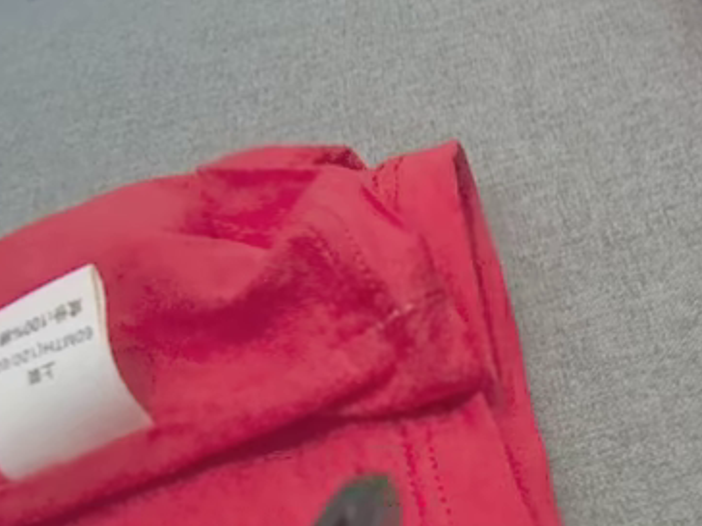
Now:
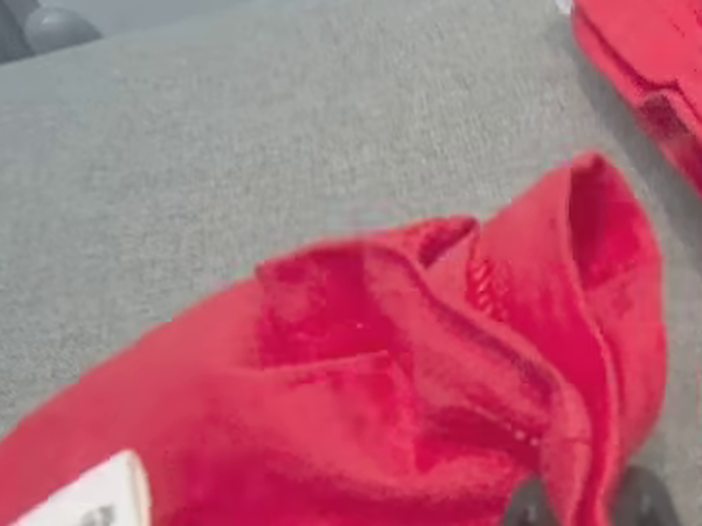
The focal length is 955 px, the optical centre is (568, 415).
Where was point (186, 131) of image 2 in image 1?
out of view
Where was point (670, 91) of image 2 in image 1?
out of view
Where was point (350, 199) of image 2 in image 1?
[434, 31]
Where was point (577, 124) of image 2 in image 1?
out of view
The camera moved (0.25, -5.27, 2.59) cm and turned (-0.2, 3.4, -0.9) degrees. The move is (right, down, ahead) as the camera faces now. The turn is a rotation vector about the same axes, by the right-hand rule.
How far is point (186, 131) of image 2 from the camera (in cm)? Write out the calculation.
Same point in image 1: out of view, so can't triangulate
Depth by eye ~ 25.6 cm
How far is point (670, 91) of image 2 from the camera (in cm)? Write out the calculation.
Same point in image 1: out of view, so can't triangulate
Depth by eye ~ 18.7 cm
